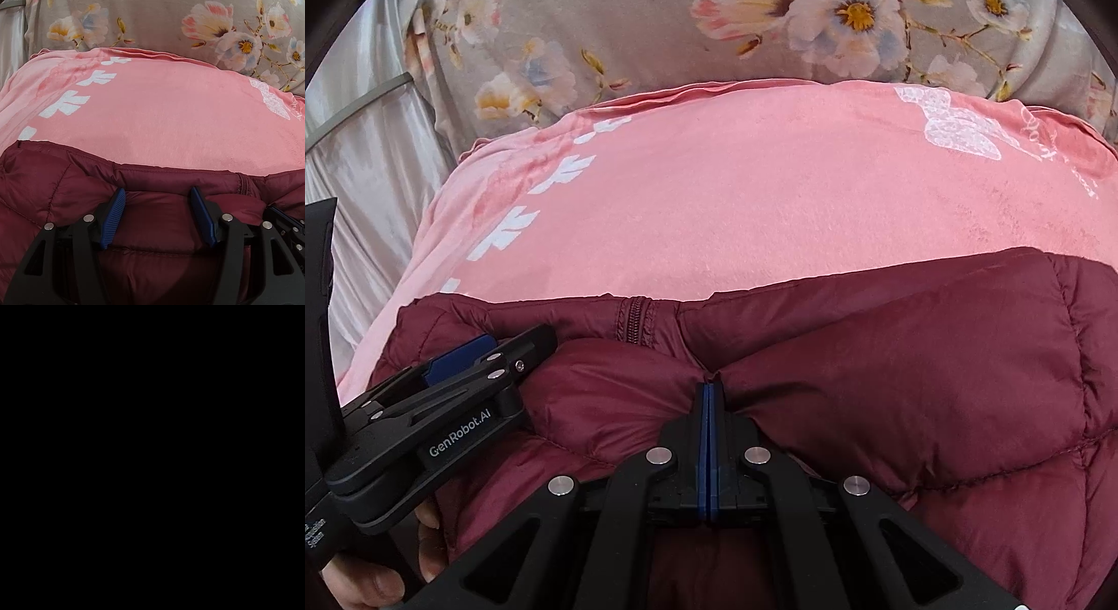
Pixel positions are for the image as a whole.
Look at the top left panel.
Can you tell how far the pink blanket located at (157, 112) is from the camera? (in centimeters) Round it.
~24 cm
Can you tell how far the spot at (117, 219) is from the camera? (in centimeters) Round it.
~9 cm
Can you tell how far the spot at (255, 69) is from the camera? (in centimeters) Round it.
~43 cm
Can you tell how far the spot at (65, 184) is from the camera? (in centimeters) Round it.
~10 cm
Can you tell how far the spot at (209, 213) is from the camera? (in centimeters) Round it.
~8 cm
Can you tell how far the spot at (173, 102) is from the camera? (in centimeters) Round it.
~27 cm
